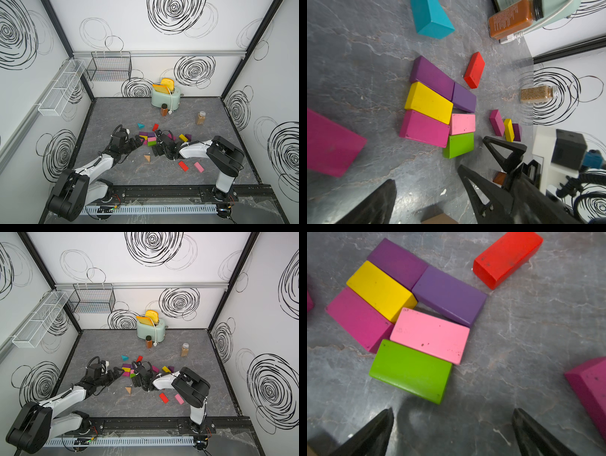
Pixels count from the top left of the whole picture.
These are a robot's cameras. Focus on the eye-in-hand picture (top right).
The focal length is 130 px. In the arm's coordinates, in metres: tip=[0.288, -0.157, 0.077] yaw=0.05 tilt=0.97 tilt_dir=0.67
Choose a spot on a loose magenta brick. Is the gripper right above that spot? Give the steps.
Loose magenta brick: pixel (315, 136)
Going straight down, the gripper lands at: (406, 162)
Error right in the image ≈ -0.070 m
Error up in the image ≈ 0.037 m
Image right, in the arm's axes = (cos(yaw), sin(yaw)) = (cos(0.05), sin(0.05)) = (0.999, 0.050)
Image up, in the arm's axes = (-sin(yaw), cos(yaw)) = (-0.050, 0.999)
Move = error right * image right + error up * image up = -0.070 * (0.999, 0.050) + 0.037 * (-0.050, 0.999) = (-0.072, 0.033) m
Goal = tip + move = (0.288, -0.157) + (-0.072, 0.033) = (0.216, -0.124) m
Length of the move = sqrt((-0.072)^2 + 0.033^2) = 0.079 m
Lined up (within 0.02 m)? 0.079 >= 0.02, so no
